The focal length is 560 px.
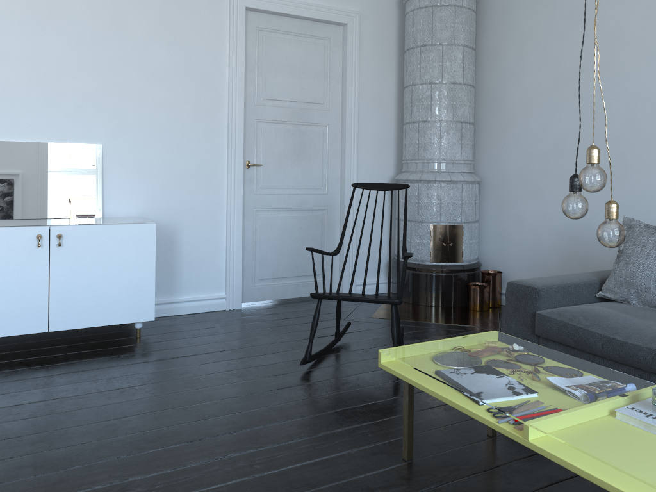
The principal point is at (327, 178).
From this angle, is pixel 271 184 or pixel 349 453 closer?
pixel 349 453

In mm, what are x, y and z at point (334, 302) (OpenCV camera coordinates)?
(51, 1023, 4682)

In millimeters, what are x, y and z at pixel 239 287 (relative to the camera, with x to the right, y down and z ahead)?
(-685, 849, 4386)

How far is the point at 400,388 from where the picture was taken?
2.79m

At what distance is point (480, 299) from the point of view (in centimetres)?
443

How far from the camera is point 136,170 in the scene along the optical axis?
403 cm

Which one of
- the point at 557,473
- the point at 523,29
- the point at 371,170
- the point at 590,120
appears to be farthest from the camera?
the point at 371,170

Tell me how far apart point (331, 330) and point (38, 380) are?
177 cm

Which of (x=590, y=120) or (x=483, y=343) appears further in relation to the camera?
(x=483, y=343)

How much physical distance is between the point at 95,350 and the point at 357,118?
2.72 meters

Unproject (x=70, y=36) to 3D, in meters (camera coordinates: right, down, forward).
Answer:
(-1.74, -0.96, 3.81)

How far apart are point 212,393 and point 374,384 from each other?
0.80 meters

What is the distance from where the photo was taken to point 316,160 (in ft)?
15.7

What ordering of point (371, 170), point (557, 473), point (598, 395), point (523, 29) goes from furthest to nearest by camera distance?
1. point (598, 395)
2. point (371, 170)
3. point (523, 29)
4. point (557, 473)

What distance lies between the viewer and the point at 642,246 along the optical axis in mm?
2990

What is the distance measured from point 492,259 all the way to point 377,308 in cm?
111

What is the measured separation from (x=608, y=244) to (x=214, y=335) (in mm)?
2719

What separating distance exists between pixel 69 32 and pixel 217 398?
8.64 ft

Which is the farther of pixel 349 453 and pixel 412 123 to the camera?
pixel 412 123

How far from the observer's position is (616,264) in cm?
308

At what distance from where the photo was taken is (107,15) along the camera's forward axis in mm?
3920

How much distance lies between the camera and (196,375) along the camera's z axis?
293cm

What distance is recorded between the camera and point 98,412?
8.09ft
